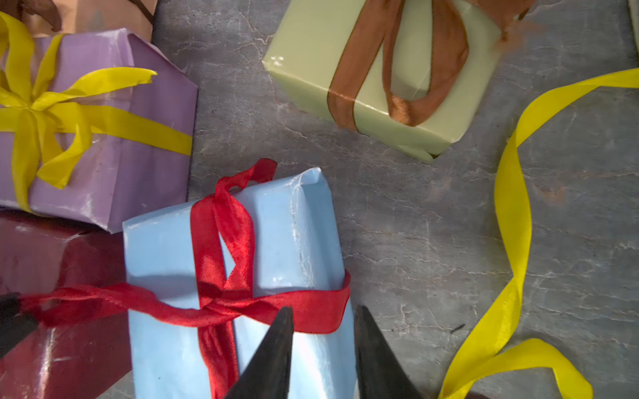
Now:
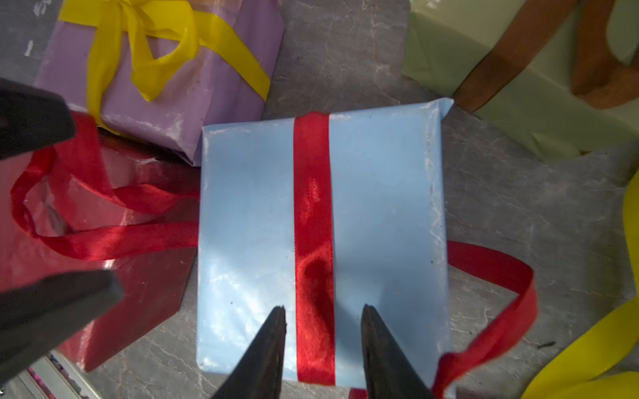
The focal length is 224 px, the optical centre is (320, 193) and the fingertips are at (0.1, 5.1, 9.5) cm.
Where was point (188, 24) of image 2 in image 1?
[79, 122]
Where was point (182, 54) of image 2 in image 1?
[77, 148]
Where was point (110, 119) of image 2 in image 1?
[37, 208]
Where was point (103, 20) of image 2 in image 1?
[19, 125]
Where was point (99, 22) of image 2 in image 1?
[16, 128]
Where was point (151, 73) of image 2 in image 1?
[55, 167]
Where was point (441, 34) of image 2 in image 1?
[294, 83]
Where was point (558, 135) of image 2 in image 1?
[412, 145]
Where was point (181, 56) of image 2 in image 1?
[75, 150]
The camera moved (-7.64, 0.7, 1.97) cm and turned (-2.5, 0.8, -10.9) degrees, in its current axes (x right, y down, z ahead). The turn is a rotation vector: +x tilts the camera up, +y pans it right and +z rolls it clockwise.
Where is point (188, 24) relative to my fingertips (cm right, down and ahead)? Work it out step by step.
In image 1: (79, 122)
Lens distortion: small
With the camera's turn undone = (79, 122) rotated by (2.5, -0.8, 10.9) degrees = (87, 63)
Disparity in x = 87 - 188 = -101 px
Pixels from centre = 87 - 320 = -233 px
Depth = (focal length * move right - pixels from centre * move ahead) / disparity = (224 * (-7.64) - (-233) * 1.97) / (-101) = (-1711.36 - (-459.01)) / (-101) = -1252.35 / (-101) = 12.4 cm
Right of the camera ~ -7.4 cm
Down from the camera ~ -8.8 cm
From the fingertips = (right, down, depth) - fingertips = (-7.4, -8.8, 12.4) - (0.1, 5.1, 9.5) = (-7.5, -13.9, 2.9) cm
Between the fingers? no
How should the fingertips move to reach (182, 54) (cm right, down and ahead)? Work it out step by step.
In image 1: (77, 148)
Lens distortion: small
With the camera's turn undone = (77, 148) rotated by (2.5, -0.8, 10.9) degrees = (81, 90)
Disparity in x = 81 - 182 = -101 px
Pixels from centre = 81 - 320 = -239 px
Depth = (focal length * move right - pixels from centre * move ahead) / disparity = (224 * (-7.64) - (-239) * 1.97) / (-101) = (-1711.36 - (-470.83)) / (-101) = -1240.53 / (-101) = 12.3 cm
Right of the camera ~ -7.6 cm
Down from the camera ~ -7.2 cm
From the fingertips = (right, down, depth) - fingertips = (-7.6, -7.2, 12.3) - (0.1, 5.1, 9.5) = (-7.7, -12.3, 2.8) cm
Between the fingers? no
